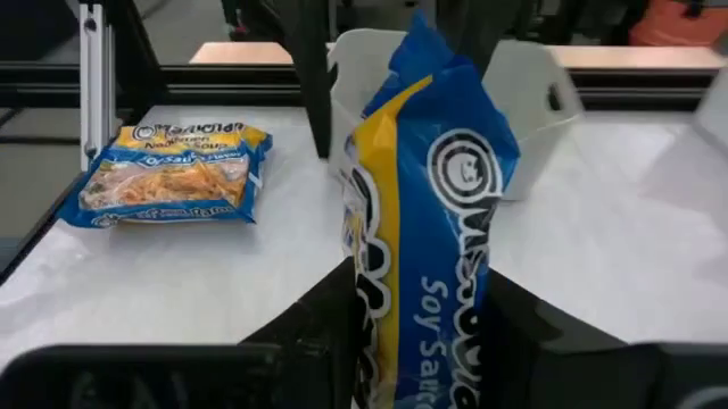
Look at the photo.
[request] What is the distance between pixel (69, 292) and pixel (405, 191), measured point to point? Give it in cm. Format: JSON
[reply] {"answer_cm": 26.9}
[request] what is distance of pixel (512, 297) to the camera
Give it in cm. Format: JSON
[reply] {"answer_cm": 7.5}
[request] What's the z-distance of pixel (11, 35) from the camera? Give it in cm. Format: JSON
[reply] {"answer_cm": 224.9}
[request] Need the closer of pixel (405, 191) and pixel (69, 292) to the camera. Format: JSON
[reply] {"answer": "pixel (405, 191)"}
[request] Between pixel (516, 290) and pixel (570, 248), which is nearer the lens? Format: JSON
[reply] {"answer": "pixel (516, 290)"}
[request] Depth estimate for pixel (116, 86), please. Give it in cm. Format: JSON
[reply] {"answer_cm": 37.4}
